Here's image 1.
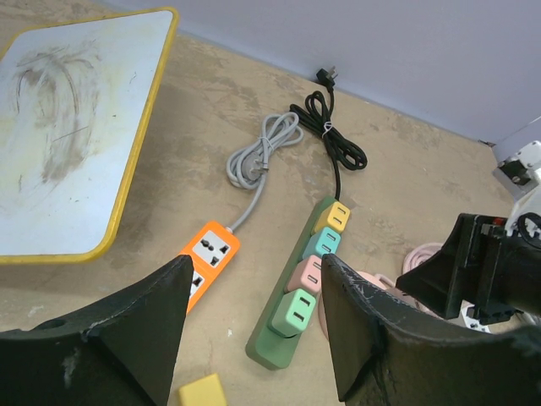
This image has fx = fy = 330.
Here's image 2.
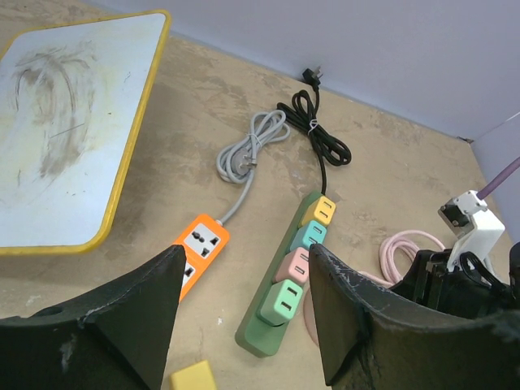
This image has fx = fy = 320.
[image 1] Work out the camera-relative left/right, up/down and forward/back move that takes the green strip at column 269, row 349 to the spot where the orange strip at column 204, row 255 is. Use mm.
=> left by 73 / up by 99 / forward by 15
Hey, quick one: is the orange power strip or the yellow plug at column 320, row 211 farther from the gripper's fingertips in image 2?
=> yellow plug
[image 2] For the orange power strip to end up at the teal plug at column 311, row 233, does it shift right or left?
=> right
